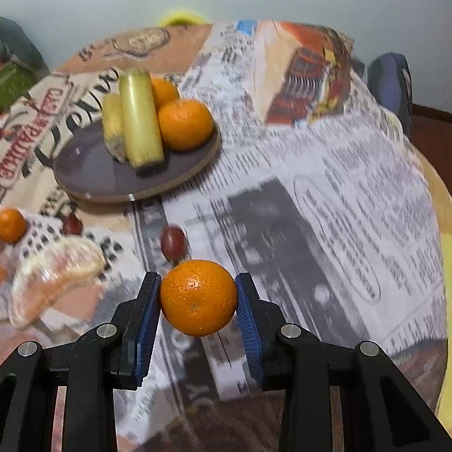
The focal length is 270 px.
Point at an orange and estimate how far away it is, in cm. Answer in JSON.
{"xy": [198, 297], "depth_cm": 10.8}
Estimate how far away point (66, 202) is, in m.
0.27
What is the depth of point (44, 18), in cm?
102.0
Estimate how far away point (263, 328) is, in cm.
8.1
